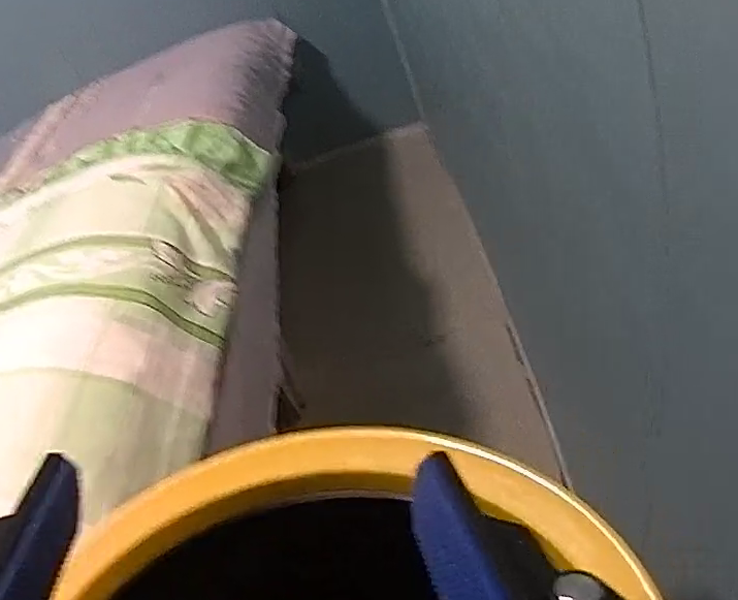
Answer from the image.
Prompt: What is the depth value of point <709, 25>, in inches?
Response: About 6.5 in.

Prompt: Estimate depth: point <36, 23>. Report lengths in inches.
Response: The depth is 58.1 in.

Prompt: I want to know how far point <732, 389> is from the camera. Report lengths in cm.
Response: Looks like 23.4 cm.

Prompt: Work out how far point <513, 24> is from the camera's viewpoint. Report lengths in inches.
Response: The camera is 16.2 in from point <513, 24>.

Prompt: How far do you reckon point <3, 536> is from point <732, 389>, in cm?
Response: It comes to 25.9 cm.

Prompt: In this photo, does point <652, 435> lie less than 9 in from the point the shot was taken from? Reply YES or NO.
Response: NO

